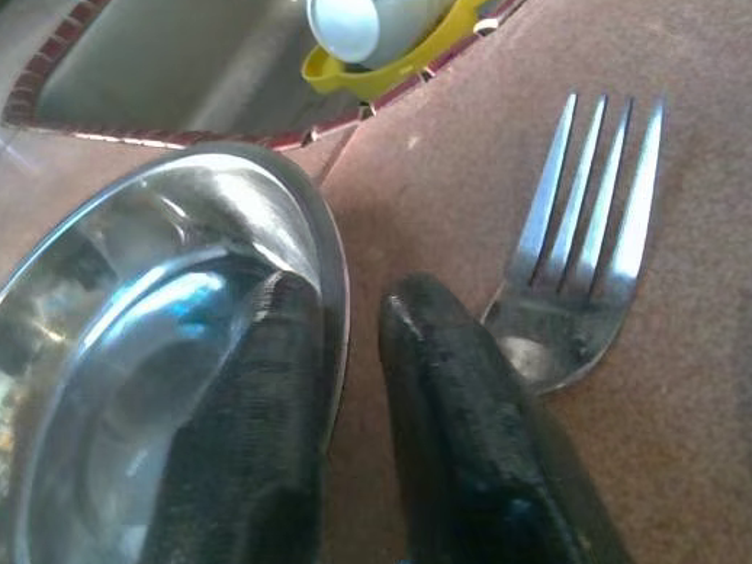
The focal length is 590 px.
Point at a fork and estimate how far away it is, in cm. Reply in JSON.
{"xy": [553, 316], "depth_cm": 10.5}
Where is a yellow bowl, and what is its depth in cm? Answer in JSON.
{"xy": [325, 73], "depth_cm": 41.6}
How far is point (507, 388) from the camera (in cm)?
7.1
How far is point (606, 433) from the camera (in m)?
0.095
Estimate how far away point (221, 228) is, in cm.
17.1
